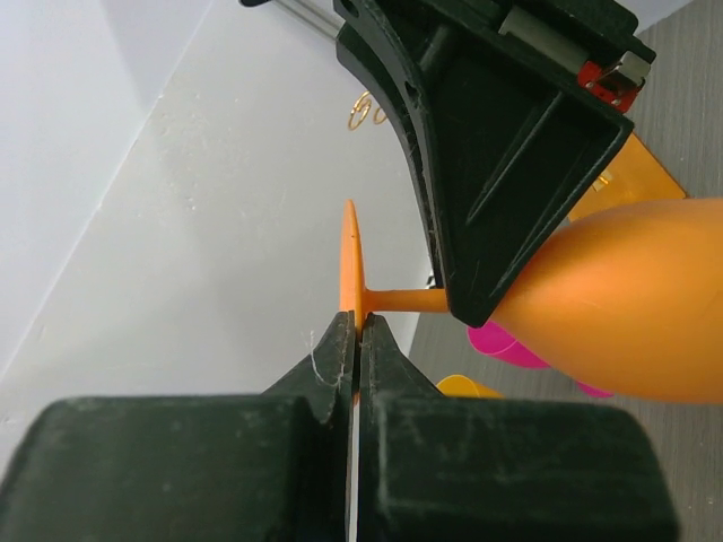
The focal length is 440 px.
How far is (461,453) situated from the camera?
32mm

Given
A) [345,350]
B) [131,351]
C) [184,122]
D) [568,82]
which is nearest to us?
[345,350]

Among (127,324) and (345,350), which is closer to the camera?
(345,350)

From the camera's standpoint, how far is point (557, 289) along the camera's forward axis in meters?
0.14

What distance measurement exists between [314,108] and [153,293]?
45.3 centimetres

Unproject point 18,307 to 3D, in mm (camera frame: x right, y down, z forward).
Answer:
(-471, 48, 601)

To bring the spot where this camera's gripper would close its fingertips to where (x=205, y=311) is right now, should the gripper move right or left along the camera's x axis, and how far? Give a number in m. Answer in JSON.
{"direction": "left", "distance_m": 0.250}

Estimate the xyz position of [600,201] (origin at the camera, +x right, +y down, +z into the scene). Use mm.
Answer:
(306, -92, 563)

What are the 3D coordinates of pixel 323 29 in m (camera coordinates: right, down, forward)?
(-0.075, -0.480, 0.868)

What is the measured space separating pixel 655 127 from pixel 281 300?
603 millimetres

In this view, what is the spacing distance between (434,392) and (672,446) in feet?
1.44

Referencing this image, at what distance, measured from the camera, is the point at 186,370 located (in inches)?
26.95

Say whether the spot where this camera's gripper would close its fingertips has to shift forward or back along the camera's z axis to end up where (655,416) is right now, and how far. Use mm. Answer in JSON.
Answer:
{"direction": "forward", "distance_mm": 275}

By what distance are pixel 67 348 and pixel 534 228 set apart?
2.233 ft

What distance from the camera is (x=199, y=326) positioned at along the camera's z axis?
0.70 m

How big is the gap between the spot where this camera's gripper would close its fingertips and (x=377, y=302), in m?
0.01

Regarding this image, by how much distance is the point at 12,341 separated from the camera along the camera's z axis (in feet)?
1.94

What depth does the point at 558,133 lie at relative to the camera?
0.453 ft

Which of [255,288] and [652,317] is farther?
[255,288]

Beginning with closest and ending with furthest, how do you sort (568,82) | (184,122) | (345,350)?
1. (345,350)
2. (568,82)
3. (184,122)

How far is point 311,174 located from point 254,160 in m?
0.11

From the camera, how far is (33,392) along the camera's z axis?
592 millimetres

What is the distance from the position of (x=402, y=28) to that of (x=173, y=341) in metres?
0.66

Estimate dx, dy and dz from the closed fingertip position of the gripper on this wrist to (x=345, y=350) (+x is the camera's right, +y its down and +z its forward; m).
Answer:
(-0.002, 0.002, -0.043)

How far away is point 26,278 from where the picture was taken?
610mm

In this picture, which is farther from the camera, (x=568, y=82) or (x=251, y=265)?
(x=251, y=265)

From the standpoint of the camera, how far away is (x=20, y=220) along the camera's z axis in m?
0.62
